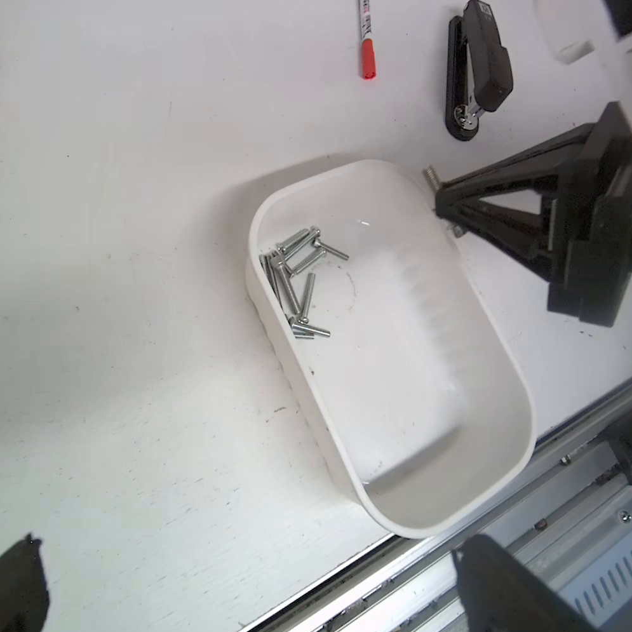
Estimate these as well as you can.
How far in front of the end effector tip, along its axis, is the storage box at (413, 395)? Reply in plain English.

Approximately 23.5 centimetres.

The storage box at (413, 395) - right of the hand or not? Return a boolean.

true

